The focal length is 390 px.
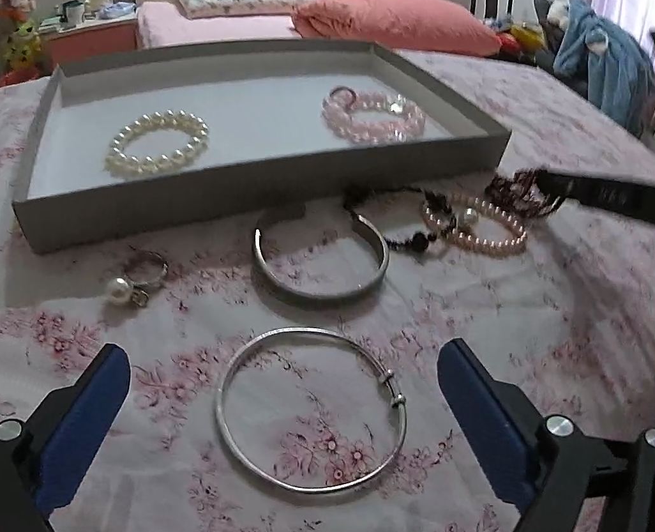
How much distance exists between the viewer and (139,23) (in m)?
1.43

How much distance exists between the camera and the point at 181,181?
17.3cm

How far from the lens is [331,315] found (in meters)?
0.17

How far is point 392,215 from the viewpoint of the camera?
23.0 centimetres

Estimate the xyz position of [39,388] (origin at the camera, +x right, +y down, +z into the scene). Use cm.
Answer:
(-11.3, 5.2, 12.1)

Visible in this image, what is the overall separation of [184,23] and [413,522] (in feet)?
5.93

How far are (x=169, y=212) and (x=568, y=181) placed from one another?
23.7 cm

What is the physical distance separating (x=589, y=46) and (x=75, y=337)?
2.25m

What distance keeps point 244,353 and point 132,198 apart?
9.0 centimetres

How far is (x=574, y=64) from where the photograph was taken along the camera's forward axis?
5.107 ft

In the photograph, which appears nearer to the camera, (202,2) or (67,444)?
(67,444)

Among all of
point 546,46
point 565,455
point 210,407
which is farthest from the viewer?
point 546,46

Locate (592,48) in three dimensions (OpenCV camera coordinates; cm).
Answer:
(137.8, -103.1, 141.9)

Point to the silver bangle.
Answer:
(311, 424)

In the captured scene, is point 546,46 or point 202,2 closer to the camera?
point 202,2

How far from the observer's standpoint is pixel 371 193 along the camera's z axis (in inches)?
9.32

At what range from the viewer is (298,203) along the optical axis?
0.22 m

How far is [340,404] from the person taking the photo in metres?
0.15
